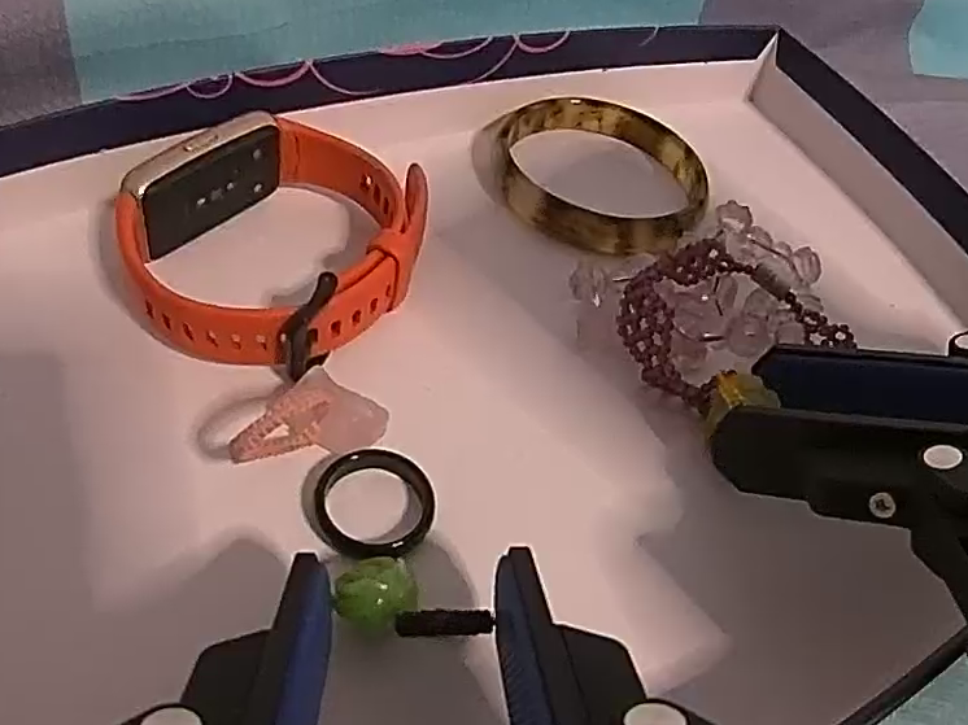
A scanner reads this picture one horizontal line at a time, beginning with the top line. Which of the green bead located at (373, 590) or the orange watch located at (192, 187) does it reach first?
the orange watch
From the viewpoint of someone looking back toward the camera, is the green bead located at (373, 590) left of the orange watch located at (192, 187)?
yes
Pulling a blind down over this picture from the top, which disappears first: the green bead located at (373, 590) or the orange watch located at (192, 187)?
the orange watch
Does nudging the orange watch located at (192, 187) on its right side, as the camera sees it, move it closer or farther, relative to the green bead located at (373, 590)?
farther
